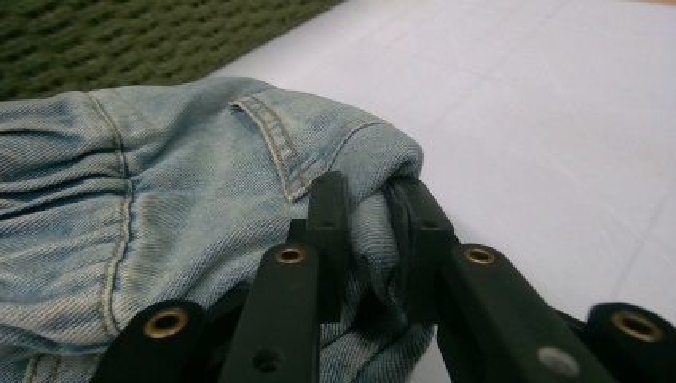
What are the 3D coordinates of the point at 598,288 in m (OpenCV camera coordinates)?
(0.109, 0.040, 0.143)

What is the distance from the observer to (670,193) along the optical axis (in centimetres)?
16.6

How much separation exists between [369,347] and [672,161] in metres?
0.19

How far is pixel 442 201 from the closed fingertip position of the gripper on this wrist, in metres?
0.09

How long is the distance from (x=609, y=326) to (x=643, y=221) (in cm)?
14.1

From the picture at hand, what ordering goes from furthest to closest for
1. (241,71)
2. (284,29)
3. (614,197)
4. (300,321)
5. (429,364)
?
1. (284,29)
2. (241,71)
3. (614,197)
4. (429,364)
5. (300,321)

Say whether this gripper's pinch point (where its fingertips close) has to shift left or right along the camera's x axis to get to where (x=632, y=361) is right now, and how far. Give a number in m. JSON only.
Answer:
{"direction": "right", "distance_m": 0.035}

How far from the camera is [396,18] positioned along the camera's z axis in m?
0.33

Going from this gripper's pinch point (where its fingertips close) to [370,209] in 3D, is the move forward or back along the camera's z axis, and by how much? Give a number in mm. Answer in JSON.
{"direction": "back", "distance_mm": 18}

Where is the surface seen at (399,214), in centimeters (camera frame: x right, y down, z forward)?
(1.6, 0.6, 8.9)

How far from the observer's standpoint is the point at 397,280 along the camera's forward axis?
3.39 inches

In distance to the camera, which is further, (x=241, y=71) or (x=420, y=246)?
(x=241, y=71)

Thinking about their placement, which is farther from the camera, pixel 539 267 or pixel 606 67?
pixel 606 67

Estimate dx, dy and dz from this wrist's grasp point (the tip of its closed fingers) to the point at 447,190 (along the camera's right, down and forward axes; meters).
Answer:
(0.051, -0.007, 0.076)

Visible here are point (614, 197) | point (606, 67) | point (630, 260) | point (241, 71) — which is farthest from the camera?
point (241, 71)

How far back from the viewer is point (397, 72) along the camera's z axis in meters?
0.27

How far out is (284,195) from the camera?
5.15 inches

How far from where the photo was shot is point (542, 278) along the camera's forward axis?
0.490ft

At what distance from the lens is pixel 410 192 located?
9.3cm

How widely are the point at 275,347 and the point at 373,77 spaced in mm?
248

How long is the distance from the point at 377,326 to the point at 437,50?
25.0 cm

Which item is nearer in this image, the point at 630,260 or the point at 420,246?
the point at 420,246

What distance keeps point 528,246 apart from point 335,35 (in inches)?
10.05

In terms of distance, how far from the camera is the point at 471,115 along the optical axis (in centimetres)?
22.4

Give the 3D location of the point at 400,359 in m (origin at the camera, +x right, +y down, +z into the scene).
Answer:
(0.017, 0.044, 0.091)

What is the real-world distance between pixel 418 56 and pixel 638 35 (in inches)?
6.13

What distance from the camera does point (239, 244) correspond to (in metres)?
0.11
